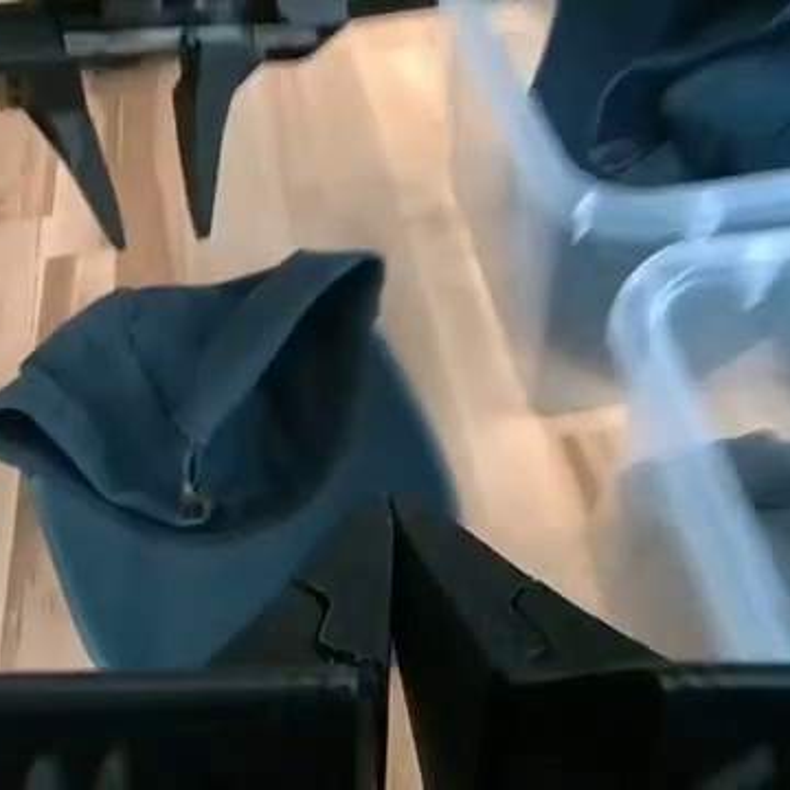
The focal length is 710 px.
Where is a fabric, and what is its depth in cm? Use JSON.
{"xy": [207, 420], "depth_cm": 30.1}
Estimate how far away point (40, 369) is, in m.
0.33
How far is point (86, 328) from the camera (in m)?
0.35
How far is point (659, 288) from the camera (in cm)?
20.3
